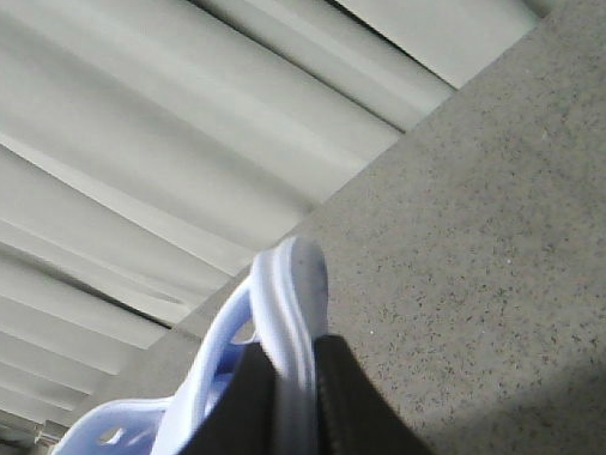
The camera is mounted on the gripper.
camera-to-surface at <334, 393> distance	9 centimetres.
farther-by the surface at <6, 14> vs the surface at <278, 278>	51 centimetres.
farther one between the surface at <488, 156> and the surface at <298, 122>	The surface at <298, 122>.
